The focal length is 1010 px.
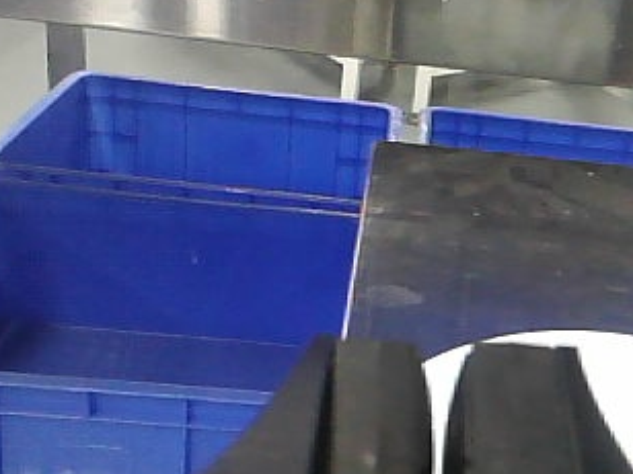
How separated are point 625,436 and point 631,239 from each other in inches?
6.94

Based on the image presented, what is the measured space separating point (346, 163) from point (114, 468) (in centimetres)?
51.2

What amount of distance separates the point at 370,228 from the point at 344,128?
2.325 feet

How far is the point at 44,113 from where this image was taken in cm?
117.9

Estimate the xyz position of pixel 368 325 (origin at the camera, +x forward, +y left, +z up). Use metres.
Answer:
(0.405, -0.021, -0.035)

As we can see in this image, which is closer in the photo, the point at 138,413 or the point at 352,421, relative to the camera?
the point at 352,421

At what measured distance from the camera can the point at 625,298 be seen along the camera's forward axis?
1.428 ft

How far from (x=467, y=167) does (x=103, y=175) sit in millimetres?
615

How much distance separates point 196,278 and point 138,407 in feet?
1.191

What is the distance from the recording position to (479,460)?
9.0 centimetres

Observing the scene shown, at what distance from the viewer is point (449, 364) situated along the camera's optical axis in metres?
0.324

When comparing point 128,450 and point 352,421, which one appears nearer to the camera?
point 352,421

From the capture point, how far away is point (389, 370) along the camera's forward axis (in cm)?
10.9

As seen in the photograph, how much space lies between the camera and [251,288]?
1.117 meters

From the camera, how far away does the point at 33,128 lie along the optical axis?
1.165m

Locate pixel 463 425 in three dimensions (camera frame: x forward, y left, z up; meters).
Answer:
(0.095, -0.014, -0.018)

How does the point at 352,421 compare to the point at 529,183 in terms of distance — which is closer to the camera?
the point at 352,421

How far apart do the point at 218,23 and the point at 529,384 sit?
17.98 inches

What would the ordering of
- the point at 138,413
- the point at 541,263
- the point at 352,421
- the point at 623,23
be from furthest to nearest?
1. the point at 138,413
2. the point at 623,23
3. the point at 541,263
4. the point at 352,421

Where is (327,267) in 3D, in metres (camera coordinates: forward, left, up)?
(1.097, -0.013, -0.033)

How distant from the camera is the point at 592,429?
0.312ft

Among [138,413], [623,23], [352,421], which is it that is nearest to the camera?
[352,421]

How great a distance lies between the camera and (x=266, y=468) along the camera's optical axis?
0.090m
